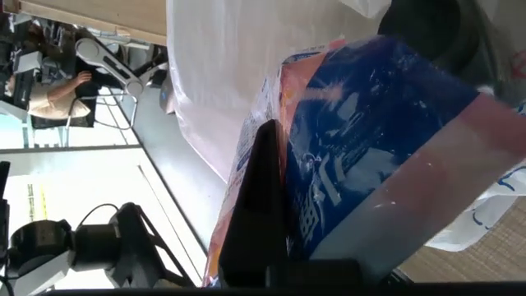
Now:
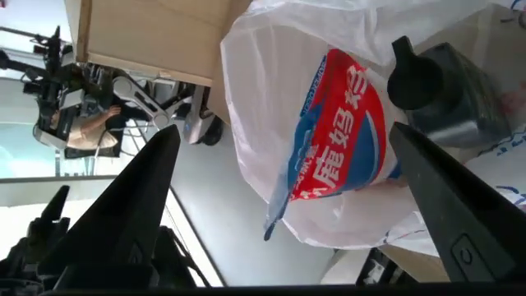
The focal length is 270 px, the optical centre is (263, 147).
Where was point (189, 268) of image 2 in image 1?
[157, 247]
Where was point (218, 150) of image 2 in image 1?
hidden
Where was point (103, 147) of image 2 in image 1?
[75, 117]
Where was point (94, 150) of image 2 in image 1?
[64, 120]
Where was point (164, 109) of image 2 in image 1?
[138, 76]
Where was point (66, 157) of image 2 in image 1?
[34, 127]
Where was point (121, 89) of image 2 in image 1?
[86, 52]
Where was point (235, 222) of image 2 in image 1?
[216, 193]
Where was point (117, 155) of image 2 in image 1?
[92, 125]
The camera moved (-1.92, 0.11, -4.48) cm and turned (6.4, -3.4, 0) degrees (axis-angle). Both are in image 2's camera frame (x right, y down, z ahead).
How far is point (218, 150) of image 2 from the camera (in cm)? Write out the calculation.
Match in image 1: hidden, so can't triangulate
Depth by eye ≈ 205.6 cm
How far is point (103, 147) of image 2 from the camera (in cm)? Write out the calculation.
Match in image 1: (75, 117)
Lens distortion: small
With the camera's turn undone = (75, 117) rotated by (-6.4, 3.4, 0) degrees = (99, 148)
Shift in x = 99 - 103 = -4 px, too small to triangulate
Depth by eye ≈ 269.9 cm
